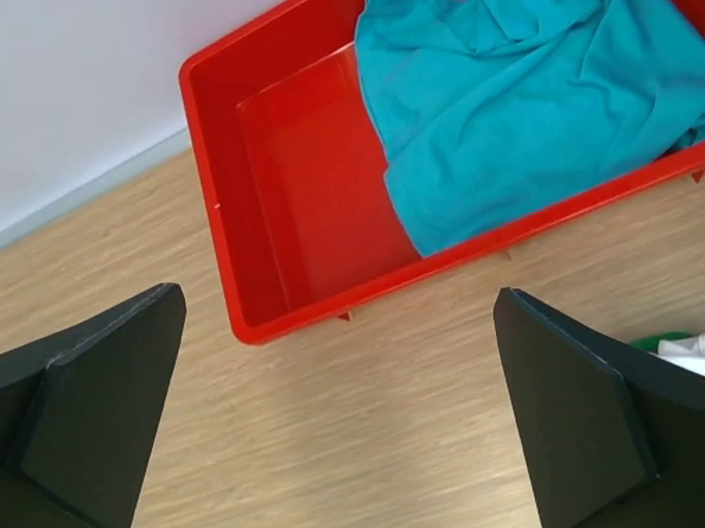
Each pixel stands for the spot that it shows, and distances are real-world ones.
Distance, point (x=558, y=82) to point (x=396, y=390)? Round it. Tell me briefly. distance from point (x=558, y=82) to point (x=396, y=390) is roughly 28 centimeters
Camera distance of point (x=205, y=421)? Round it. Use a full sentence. In this image, the depth of point (x=205, y=421) is roughly 52 centimeters.
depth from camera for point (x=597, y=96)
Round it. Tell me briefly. The camera sees point (x=597, y=96) at a depth of 42 centimeters.
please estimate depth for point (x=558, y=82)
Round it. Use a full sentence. From where the picture was taken, point (x=558, y=82) is about 44 centimeters away.
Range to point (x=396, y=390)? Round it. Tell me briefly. Looking through the camera, point (x=396, y=390) is about 46 centimeters away.
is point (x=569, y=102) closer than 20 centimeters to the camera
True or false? false
